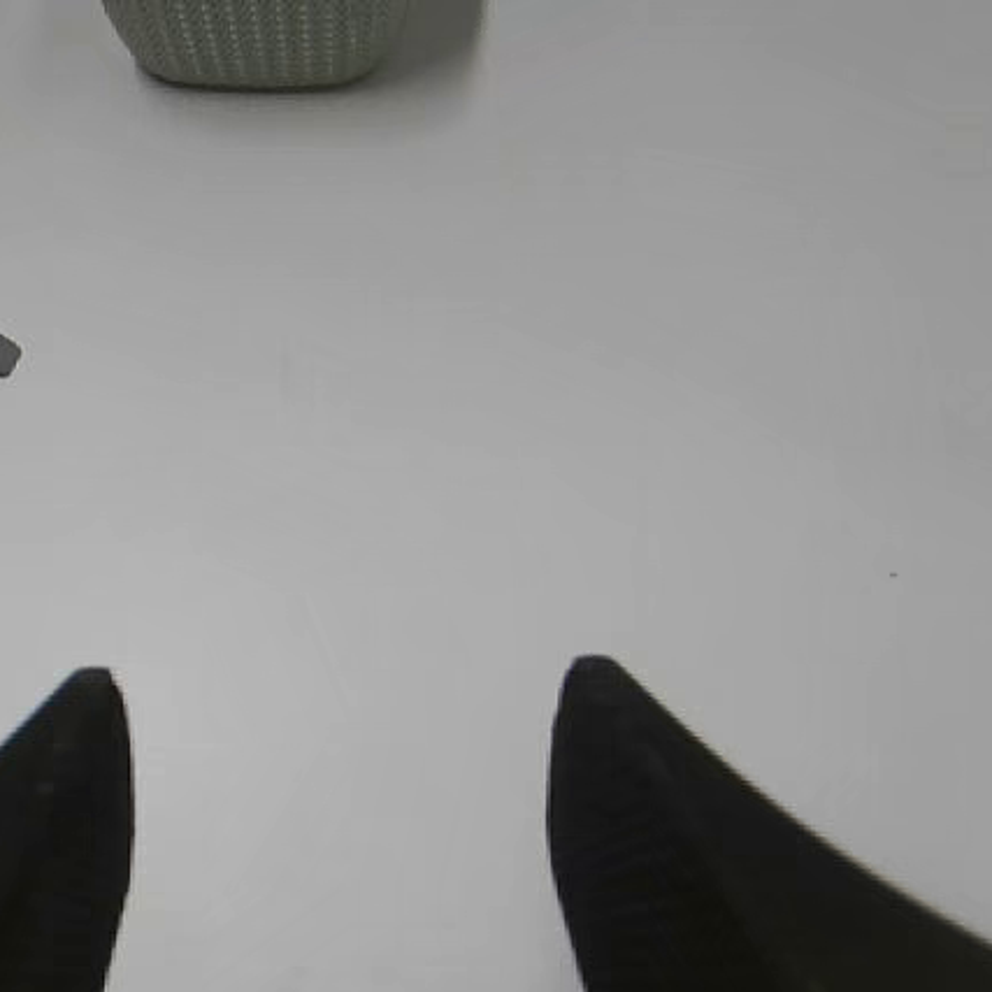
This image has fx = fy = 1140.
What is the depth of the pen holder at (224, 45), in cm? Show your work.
Actual size: about 11.8 cm
Edge pixels: (126, 44), (393, 44)
Size in pixels = 393 - 126 = 267 px
Distance from the camera = focal length * actual size / size in pixels = 1140 * 11.8 / 267 = 50.4 cm
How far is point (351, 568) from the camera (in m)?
0.39
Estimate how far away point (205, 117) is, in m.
0.51
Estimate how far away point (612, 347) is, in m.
0.44
